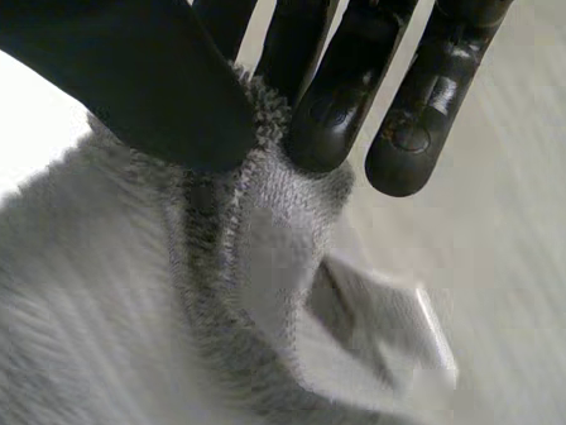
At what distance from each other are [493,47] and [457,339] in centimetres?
33.7

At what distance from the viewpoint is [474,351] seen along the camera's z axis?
57.6cm

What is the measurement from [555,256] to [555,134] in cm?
13.1

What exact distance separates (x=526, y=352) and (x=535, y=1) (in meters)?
0.39

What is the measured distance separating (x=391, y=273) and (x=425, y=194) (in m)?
0.10

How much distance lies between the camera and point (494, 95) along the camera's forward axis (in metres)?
0.58

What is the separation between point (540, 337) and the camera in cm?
55.5

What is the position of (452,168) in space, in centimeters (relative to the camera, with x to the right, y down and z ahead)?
(19.7, -5.1, 59.1)

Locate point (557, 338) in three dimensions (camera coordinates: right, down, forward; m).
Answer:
(0.287, 0.131, 0.549)

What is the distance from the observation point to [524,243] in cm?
56.3

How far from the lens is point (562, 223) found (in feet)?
1.81

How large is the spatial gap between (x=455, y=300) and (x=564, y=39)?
1.027ft

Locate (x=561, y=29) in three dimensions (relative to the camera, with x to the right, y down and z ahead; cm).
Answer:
(30.8, -20.3, 56.0)

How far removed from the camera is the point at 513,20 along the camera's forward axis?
576 mm

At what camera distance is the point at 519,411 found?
1.831 feet

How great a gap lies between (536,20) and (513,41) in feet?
0.10

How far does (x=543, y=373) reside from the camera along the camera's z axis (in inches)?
21.74

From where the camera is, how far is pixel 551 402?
54.9cm
